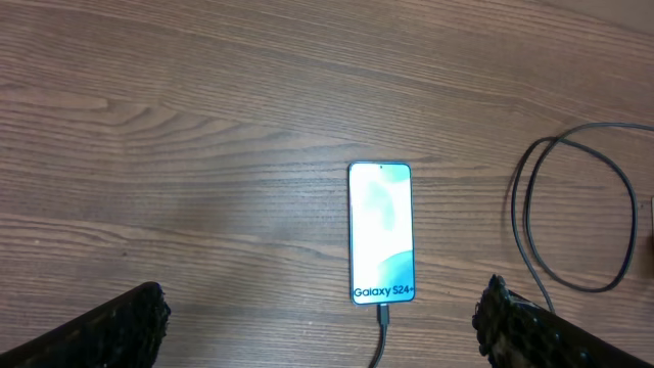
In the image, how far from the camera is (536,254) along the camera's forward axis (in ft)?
1.389

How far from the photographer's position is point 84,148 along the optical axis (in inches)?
12.71

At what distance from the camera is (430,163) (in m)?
0.407

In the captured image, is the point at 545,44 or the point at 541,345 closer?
the point at 541,345

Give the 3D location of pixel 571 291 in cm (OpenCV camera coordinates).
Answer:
(32.3, 14.2, 43.5)

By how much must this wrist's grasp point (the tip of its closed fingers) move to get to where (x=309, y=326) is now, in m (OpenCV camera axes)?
(-0.019, 0.118, 0.258)

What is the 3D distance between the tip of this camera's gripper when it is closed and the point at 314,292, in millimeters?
276

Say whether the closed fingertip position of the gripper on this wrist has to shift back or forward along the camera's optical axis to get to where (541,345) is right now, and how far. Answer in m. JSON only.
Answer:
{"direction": "back", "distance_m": 0.023}

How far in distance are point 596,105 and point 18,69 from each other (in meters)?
0.708

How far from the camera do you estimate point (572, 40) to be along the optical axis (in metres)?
0.482

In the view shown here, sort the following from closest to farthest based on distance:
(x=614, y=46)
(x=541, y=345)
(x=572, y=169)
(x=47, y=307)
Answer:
(x=541, y=345) → (x=47, y=307) → (x=572, y=169) → (x=614, y=46)

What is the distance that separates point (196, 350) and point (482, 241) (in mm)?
347

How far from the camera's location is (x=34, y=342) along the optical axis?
61 mm

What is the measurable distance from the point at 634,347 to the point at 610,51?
0.424m

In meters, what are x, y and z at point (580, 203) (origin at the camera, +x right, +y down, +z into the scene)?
(0.349, 0.027, 0.454)

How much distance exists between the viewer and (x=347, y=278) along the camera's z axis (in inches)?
14.50

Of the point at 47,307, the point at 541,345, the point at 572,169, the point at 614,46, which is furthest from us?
the point at 614,46

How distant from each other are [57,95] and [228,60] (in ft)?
0.553

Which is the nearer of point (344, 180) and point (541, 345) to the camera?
point (541, 345)

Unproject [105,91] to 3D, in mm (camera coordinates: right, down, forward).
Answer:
(-225, -94, 333)

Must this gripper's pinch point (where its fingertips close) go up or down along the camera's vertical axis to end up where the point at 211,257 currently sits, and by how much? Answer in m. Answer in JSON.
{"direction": "down", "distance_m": 0.040}

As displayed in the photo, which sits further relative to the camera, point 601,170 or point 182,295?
point 601,170

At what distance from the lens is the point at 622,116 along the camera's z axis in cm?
48.9

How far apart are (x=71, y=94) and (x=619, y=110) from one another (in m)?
0.707

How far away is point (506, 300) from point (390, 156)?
317 mm

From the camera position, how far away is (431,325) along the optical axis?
386 millimetres

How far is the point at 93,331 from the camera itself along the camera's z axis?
6.8 centimetres
